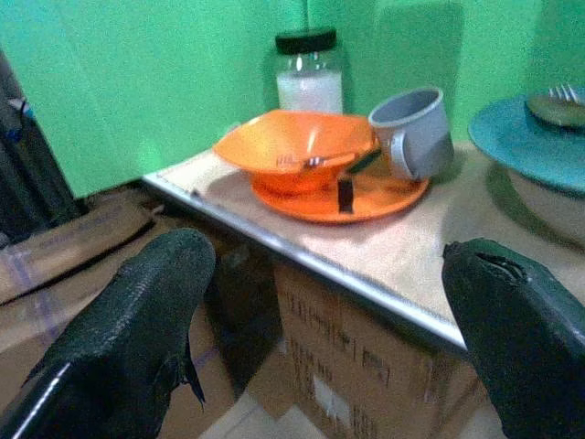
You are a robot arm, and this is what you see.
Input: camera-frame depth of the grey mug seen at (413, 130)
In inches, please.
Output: 14.2 inches
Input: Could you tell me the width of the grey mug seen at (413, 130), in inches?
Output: 2.9 inches
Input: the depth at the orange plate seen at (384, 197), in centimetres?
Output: 38.8 centimetres
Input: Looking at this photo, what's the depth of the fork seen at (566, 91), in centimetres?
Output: 35.3 centimetres
